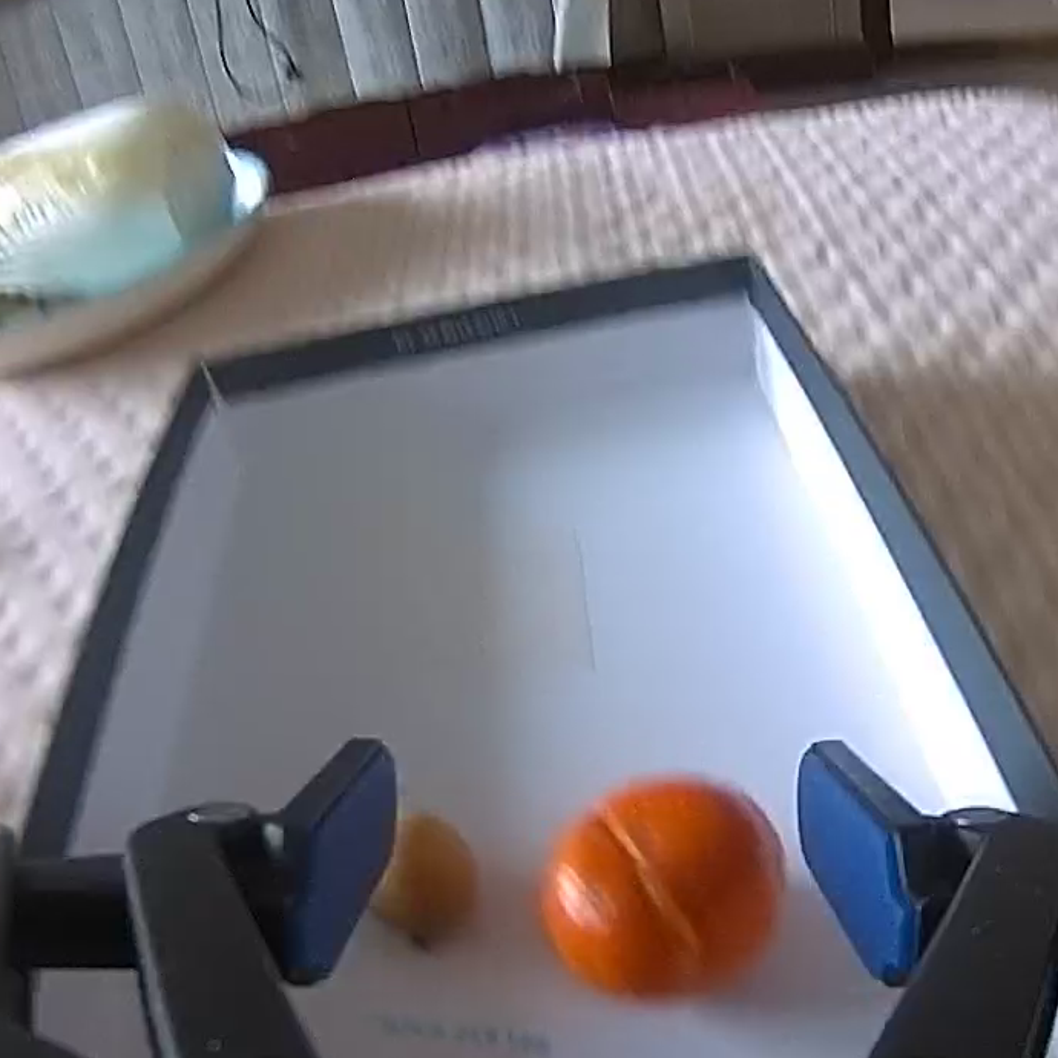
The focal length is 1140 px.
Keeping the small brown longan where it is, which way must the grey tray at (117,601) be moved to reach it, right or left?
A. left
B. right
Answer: B
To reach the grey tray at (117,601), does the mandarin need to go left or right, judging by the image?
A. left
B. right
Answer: A
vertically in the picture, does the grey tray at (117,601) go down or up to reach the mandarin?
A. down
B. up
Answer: A
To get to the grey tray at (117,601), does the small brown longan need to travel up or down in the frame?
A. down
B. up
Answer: B
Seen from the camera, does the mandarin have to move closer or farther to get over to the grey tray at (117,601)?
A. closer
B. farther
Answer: B
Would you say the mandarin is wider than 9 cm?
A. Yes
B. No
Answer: B
